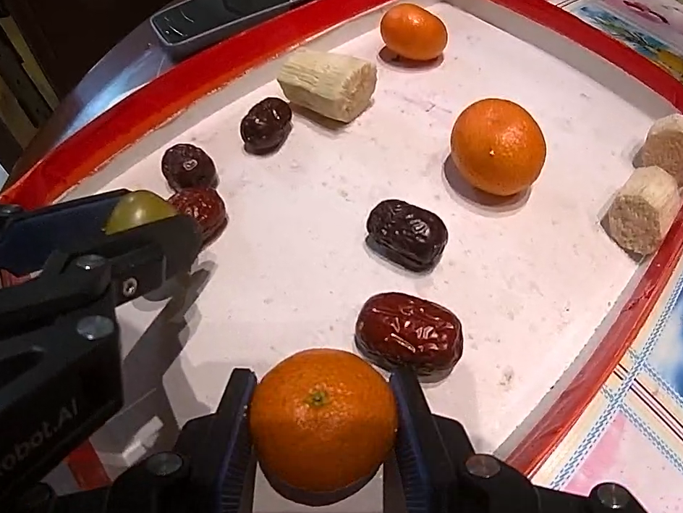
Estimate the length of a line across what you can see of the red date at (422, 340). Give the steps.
Real size ≈ 3.2 cm
Edges: (356, 319), (461, 352)
Size in the image = √((461 − 356)² + (352 − 319)²) = 110 px
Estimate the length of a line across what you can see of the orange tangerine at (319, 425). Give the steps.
Real size ≈ 3.5 cm
Edges: (257, 457), (391, 390)
Size in the image = √((391 − 257)² + (457 − 390)²) = 150 px
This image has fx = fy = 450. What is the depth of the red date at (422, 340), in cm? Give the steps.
Depth = focal length × real size ÷ size in the image = 450 × 3.2 ÷ 110 = 13.1 cm
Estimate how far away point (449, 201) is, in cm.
16.3
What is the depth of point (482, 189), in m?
0.154
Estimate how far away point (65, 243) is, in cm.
12.3
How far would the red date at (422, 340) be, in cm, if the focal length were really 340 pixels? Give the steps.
Depth = focal length × real size ÷ size in the image = 340 × 3.2 ÷ 110 = 9.9 cm
